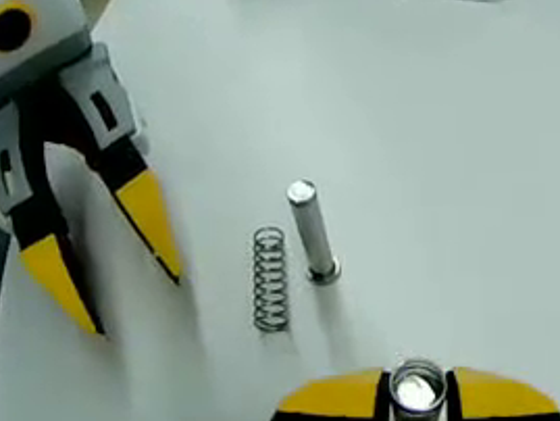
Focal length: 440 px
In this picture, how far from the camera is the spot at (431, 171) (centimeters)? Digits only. 24.1
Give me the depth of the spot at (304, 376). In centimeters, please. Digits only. 18.1
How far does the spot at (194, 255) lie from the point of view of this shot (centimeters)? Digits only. 23.9
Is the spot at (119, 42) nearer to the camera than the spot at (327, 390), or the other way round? spot at (327, 390)
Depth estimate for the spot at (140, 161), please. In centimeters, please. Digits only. 21.1
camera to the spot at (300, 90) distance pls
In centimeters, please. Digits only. 32.2
